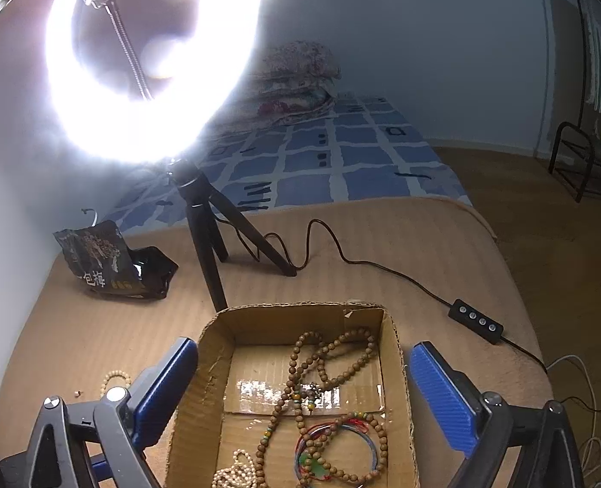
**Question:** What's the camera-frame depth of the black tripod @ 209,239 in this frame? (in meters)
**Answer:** 0.266 m

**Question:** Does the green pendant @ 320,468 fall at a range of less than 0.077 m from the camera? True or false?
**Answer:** false

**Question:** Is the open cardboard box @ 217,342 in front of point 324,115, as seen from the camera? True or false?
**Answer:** true

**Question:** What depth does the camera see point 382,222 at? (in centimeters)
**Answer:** 39.6 cm

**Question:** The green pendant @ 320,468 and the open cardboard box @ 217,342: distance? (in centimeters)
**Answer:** 15.4 cm

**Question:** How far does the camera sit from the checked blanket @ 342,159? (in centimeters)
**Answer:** 62.5 cm

